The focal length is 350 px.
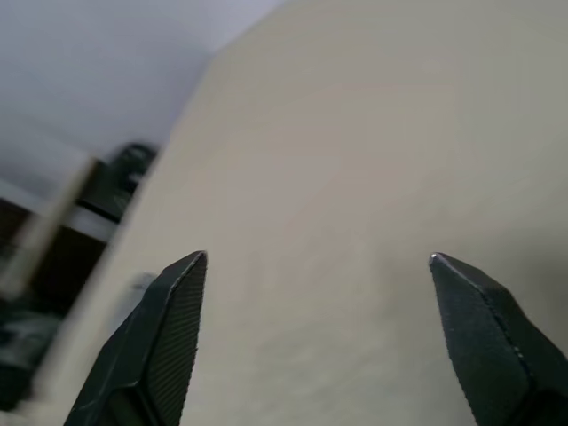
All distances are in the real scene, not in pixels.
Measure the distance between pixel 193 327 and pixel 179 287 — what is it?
15mm

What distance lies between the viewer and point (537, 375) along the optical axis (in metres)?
0.060

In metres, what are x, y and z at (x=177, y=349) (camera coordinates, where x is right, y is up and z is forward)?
(-0.022, -0.030, 0.076)

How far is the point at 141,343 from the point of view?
66 mm

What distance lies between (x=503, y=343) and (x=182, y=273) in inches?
2.81

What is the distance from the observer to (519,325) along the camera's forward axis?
69 mm

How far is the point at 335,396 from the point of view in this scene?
0.173 meters

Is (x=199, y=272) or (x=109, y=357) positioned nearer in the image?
(x=109, y=357)

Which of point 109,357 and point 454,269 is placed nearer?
point 109,357

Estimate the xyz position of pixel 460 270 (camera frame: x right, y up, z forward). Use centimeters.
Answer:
(4.6, -1.4, 8.7)

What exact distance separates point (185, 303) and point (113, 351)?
19 mm

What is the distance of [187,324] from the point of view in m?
0.084

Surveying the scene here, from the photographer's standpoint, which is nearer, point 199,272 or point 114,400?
point 114,400

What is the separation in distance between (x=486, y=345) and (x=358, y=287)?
0.119 meters

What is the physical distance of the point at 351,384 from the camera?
16.9cm

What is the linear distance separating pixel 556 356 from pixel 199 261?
0.082 metres

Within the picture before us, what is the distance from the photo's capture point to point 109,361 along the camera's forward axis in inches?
2.56

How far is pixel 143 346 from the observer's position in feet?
0.215

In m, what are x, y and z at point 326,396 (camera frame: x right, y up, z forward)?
(0.024, -0.093, 0.177)

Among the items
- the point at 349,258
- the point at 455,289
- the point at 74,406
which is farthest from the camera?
the point at 349,258

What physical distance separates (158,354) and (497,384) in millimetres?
67

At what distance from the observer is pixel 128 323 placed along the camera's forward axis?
72mm

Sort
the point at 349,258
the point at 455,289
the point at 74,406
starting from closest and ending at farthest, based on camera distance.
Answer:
1. the point at 74,406
2. the point at 455,289
3. the point at 349,258
